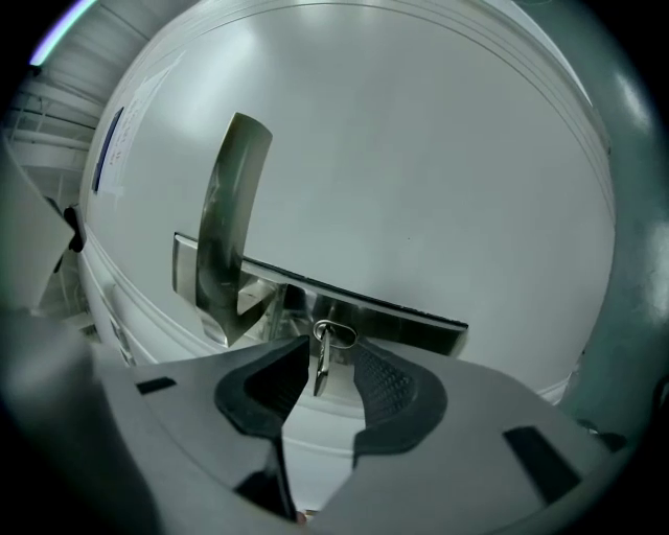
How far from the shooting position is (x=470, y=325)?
115 millimetres

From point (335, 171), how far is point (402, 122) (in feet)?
0.237

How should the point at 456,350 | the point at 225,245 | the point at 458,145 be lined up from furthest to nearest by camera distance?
1. the point at 456,350
2. the point at 458,145
3. the point at 225,245

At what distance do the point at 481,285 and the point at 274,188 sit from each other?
19.5 cm

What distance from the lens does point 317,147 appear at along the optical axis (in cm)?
10.6

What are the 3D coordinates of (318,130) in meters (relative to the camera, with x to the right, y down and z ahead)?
(-0.013, -0.107, 0.104)

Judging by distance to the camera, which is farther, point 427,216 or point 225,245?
point 427,216

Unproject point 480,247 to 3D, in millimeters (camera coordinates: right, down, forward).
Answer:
(123, -14, 106)

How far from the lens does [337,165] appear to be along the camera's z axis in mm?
108

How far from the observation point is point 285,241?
0.393 ft

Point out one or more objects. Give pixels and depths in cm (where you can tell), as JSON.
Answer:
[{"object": "key", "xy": [321, 369]}, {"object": "steel plate", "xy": [356, 309], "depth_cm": 11.3}, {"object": "small ring", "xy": [336, 334]}]

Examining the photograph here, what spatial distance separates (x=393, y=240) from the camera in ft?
0.369

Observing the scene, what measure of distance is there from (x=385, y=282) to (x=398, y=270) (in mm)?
14

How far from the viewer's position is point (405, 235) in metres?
0.111

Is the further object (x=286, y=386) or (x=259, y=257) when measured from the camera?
(x=259, y=257)

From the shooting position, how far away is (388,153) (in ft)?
0.336

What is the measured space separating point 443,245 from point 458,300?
0.168 feet

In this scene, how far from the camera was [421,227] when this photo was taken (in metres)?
0.109
